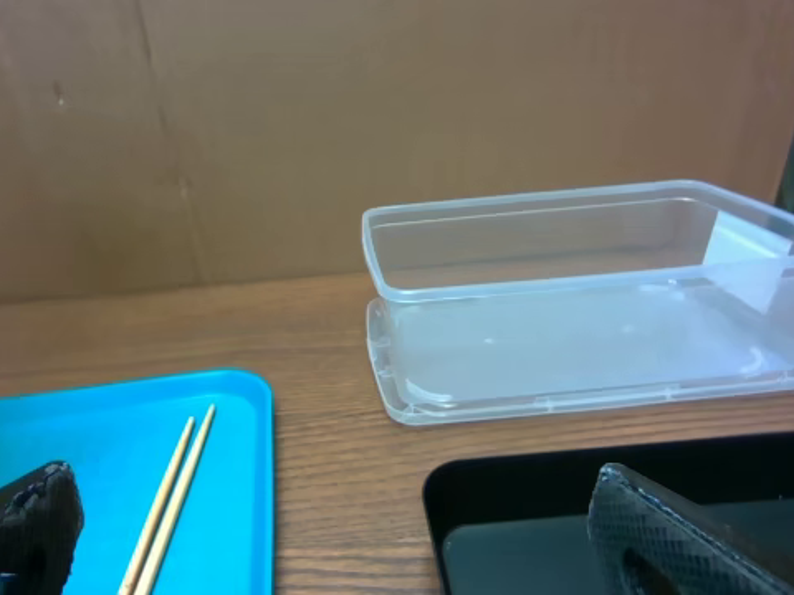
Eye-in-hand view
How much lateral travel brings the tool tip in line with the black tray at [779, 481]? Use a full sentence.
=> Taken left-right from the claw, the black tray at [779, 481] is located 9.8 inches to the right.
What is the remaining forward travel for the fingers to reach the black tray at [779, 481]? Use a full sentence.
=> Looking down the gripper's axis, the fingertips are behind the black tray at [779, 481] by 6.2 inches.
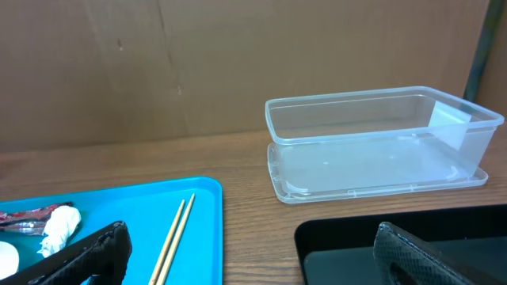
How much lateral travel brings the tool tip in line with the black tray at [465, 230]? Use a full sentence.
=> Taken left-right from the claw, the black tray at [465, 230] is located 9.8 inches to the right.
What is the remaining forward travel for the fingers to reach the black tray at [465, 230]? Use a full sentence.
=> Looking down the gripper's axis, the fingertips are behind the black tray at [465, 230] by 6.2 inches.
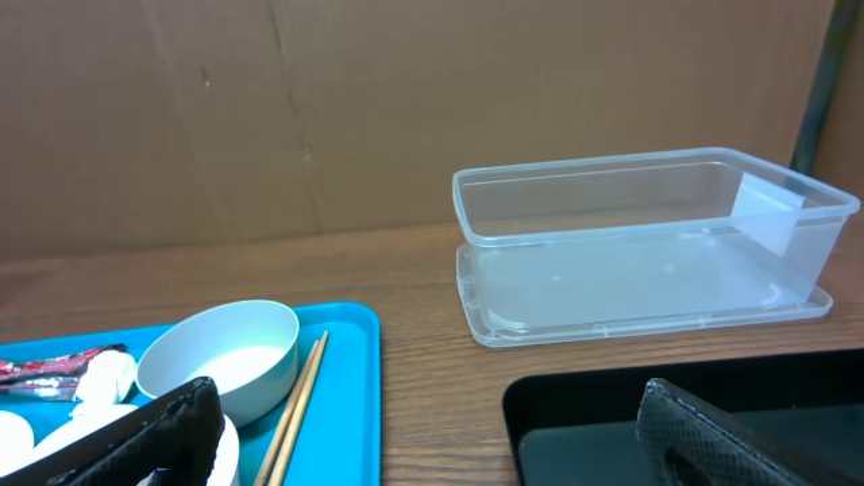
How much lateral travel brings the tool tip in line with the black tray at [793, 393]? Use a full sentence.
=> Taken left-right from the claw, the black tray at [793, 393] is located 9.8 inches to the right.
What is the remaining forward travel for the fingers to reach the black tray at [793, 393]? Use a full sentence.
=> Looking down the gripper's axis, the fingertips are behind the black tray at [793, 393] by 6.1 inches.
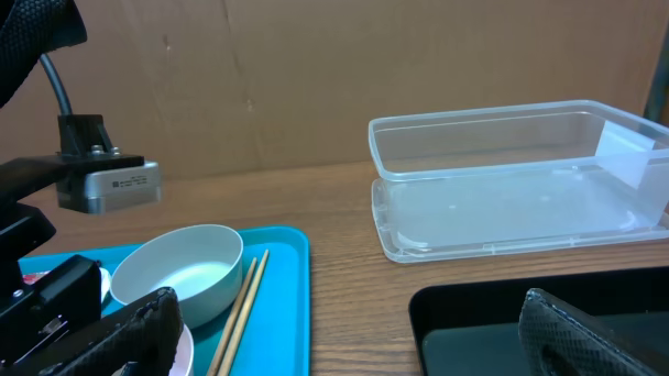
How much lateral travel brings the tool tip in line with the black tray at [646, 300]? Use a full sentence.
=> Taken left-right from the claw, the black tray at [646, 300] is located 9.7 inches to the right.
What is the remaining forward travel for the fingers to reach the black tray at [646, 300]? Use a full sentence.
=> Looking down the gripper's axis, the fingertips are behind the black tray at [646, 300] by 6.1 inches.
